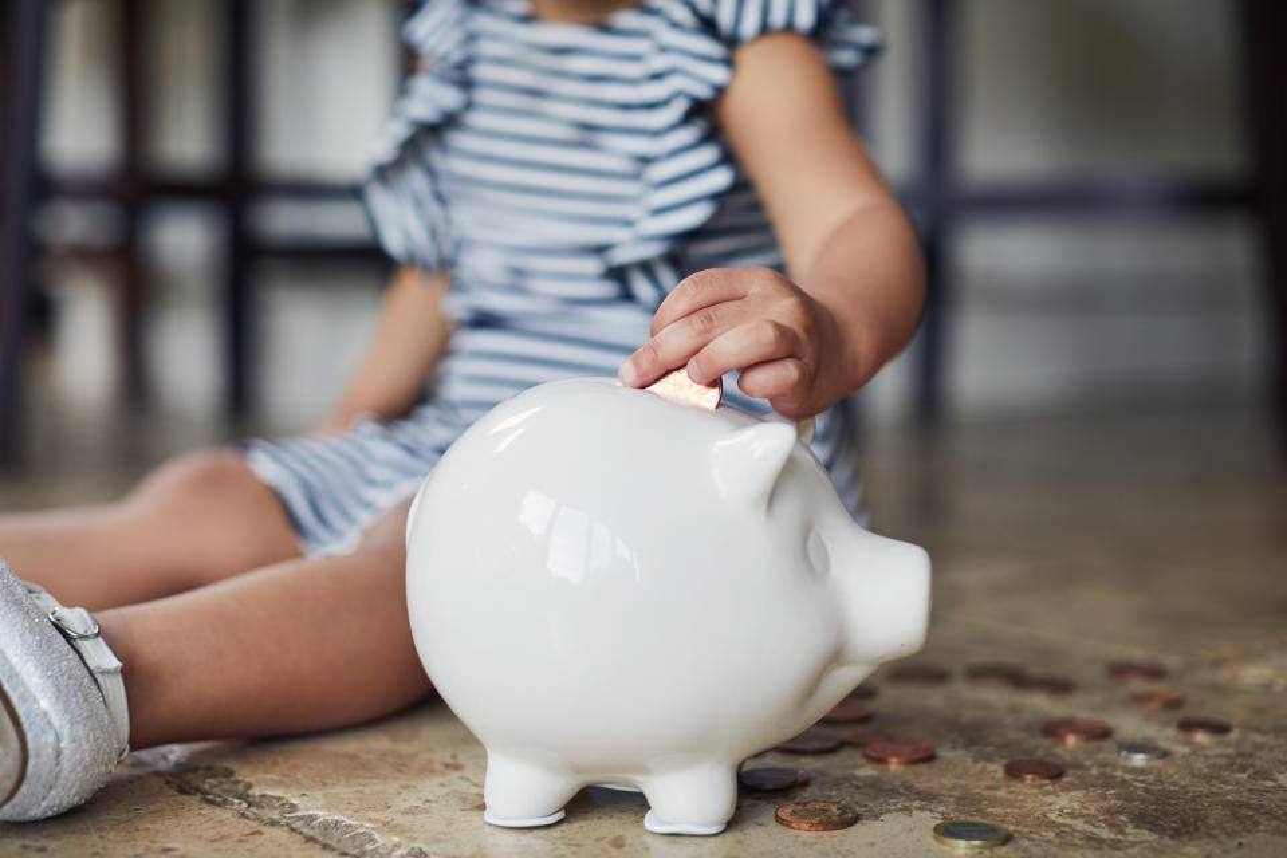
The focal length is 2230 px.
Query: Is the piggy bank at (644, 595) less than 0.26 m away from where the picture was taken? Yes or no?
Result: no
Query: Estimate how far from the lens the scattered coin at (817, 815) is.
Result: About 0.620 m.
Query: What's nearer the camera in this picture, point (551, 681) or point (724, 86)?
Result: Point (551, 681) is nearer.
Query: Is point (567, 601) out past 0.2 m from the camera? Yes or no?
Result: yes
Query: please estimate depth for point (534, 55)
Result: It's roughly 0.829 m from the lens.
